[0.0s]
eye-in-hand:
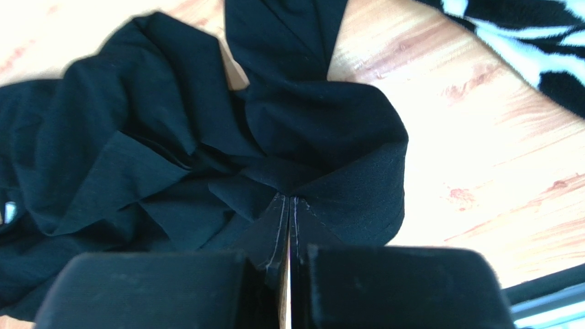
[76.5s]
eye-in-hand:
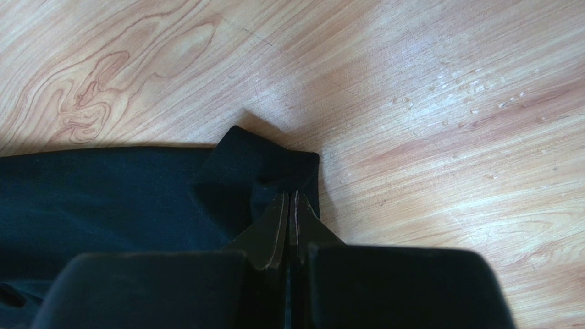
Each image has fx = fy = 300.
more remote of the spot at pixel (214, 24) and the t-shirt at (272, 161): The t-shirt at (272, 161)
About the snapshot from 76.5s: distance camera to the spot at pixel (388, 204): 183 millimeters
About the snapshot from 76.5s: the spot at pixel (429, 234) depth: 189 millimeters
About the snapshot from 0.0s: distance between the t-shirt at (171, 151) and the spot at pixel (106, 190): 62 millimeters
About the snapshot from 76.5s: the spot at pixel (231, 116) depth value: 167 millimeters
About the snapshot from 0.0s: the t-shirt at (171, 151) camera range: 263 millimeters
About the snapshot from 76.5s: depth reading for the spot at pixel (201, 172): 185 millimeters
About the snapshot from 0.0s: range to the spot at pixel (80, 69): 237 millimeters
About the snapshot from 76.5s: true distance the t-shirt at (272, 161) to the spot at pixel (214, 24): 77 millimeters
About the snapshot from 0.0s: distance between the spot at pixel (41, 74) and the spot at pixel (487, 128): 437 millimeters
